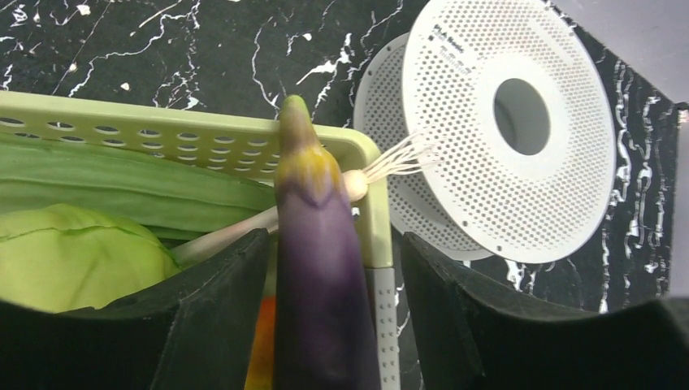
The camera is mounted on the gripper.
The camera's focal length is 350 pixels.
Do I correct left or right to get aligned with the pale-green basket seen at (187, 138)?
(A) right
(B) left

(B)

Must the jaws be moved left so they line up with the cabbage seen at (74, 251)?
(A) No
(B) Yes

(B)

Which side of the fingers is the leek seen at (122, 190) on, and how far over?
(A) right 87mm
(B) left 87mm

(B)

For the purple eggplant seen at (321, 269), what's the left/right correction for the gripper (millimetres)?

left 4mm

